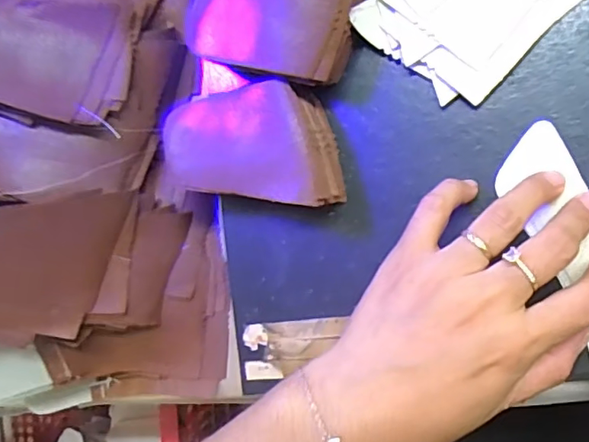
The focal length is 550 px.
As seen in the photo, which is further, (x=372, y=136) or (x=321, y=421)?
(x=372, y=136)

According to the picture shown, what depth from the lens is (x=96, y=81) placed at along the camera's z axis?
0.993 ft

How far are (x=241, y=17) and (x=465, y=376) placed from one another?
196 mm

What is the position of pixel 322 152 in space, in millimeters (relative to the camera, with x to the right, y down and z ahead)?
(16, -35, 281)

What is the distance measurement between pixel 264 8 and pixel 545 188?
6.30 inches

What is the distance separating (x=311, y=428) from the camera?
0.222 metres

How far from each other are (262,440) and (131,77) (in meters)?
0.198

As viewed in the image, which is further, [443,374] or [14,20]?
[14,20]

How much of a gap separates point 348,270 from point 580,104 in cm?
14.3

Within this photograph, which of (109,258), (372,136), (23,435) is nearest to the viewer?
(372,136)

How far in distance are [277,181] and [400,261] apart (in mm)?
75

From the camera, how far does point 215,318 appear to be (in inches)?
13.43

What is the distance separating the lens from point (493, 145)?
0.852 ft

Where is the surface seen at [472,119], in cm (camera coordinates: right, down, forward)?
(9.0, -5.1, 26.3)

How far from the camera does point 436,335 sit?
21.3 cm

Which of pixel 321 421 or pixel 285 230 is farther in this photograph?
pixel 285 230

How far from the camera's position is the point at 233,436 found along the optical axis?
237 mm

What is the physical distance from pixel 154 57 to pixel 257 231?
0.112m

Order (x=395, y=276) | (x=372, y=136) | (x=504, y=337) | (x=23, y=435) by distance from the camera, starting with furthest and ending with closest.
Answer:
(x=23, y=435) > (x=372, y=136) > (x=395, y=276) > (x=504, y=337)

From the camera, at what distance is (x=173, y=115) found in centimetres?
29.8

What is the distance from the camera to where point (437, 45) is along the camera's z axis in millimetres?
261

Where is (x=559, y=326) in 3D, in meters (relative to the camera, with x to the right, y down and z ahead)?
(0.108, 0.043, 0.208)

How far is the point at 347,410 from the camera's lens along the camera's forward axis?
22.0 cm
